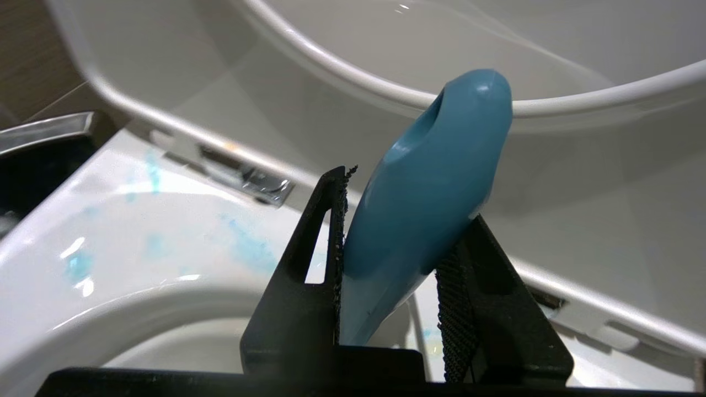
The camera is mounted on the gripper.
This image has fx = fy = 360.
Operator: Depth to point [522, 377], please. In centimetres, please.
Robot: 6.5
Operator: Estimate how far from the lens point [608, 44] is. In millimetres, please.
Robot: 109
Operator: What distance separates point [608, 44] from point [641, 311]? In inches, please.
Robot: 5.0
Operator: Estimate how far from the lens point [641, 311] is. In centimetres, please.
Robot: 16.4
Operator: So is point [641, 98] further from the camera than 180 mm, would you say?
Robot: no
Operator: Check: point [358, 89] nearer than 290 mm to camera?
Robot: yes
